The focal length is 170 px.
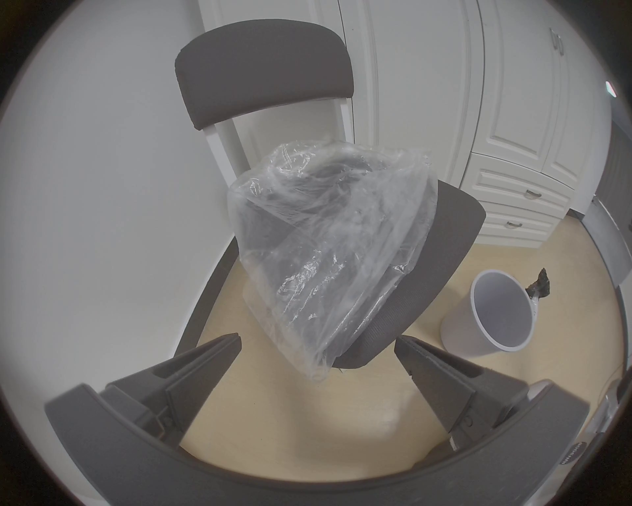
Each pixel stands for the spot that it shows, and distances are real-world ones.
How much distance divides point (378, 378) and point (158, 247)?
824 millimetres

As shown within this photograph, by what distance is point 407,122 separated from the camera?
1.270ft

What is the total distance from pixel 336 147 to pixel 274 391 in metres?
0.688

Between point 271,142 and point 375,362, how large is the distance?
2.625 feet

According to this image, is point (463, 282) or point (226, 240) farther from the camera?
point (226, 240)

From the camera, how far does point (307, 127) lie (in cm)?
46.0

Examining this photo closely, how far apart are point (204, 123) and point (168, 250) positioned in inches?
18.31

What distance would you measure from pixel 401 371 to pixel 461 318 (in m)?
0.244

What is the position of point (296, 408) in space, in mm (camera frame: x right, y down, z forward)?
(-60, 469, 408)

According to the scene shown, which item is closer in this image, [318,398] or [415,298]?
[415,298]

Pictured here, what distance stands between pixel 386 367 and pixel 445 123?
770mm

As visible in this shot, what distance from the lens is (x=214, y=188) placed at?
2.259 feet

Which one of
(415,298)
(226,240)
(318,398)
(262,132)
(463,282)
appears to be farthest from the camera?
(226,240)

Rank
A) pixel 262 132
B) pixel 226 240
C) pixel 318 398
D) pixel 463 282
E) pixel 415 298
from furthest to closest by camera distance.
pixel 226 240 → pixel 463 282 → pixel 262 132 → pixel 318 398 → pixel 415 298

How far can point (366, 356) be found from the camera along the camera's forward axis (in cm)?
13.0

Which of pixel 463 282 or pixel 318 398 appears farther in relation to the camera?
pixel 463 282

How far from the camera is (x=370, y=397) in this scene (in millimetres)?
401

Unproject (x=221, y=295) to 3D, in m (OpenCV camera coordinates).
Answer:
(-0.441, 0.191, 0.721)

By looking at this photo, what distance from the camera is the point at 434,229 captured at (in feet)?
0.685

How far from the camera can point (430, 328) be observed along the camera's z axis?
495 mm

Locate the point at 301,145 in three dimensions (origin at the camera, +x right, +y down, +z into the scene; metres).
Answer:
(-0.029, -0.215, 0.301)

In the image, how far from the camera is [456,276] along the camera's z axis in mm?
593

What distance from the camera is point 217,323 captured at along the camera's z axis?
0.629 m
